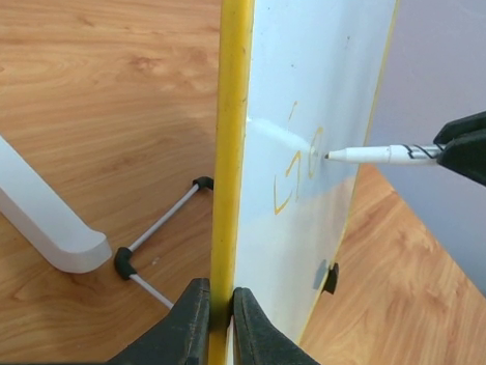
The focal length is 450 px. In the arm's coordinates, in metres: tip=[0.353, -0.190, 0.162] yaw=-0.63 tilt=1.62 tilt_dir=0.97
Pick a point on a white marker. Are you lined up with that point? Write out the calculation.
White marker: at (391, 155)
Going straight down, the gripper lands at: (221, 293)
Error right in the picture ≈ 0.072 m
Error up in the picture ≈ 0.090 m
Picture right, in the arm's axes = (cos(yaw), sin(yaw)) = (cos(-0.63), sin(-0.63)) = (0.808, -0.589)
Picture up, in the arm's axes = (-sin(yaw), cos(yaw)) = (0.589, 0.808)
Move = error right × picture right + error up × picture up = 0.072 × (0.808, -0.589) + 0.090 × (0.589, 0.808) = (0.111, 0.030) m
New position = tip + move = (0.353, -0.190) + (0.111, 0.030) = (0.464, -0.160) m
Length of the move = √(0.111² + 0.030²) = 0.115 m
Lined up (within 0.02 m)? 0.115 ≥ 0.02, so no
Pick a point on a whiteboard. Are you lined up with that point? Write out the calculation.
Whiteboard: at (317, 33)
Going straight down, the gripper lands at: (221, 293)
Error right in the picture ≈ -0.002 m
Error up in the picture ≈ 0.071 m
Picture right, in the arm's axes = (cos(yaw), sin(yaw)) = (cos(-0.63), sin(-0.63)) = (0.808, -0.589)
Picture up, in the arm's axes = (-sin(yaw), cos(yaw)) = (0.589, 0.808)
Move = error right × picture right + error up × picture up = -0.002 × (0.808, -0.589) + 0.071 × (0.589, 0.808) = (0.040, 0.059) m
New position = tip + move = (0.353, -0.190) + (0.040, 0.059) = (0.393, -0.131) m
Length of the move = √(0.040² + 0.059²) = 0.071 m
Lined up (within 0.02 m)? 0.071 ≥ 0.02, so no
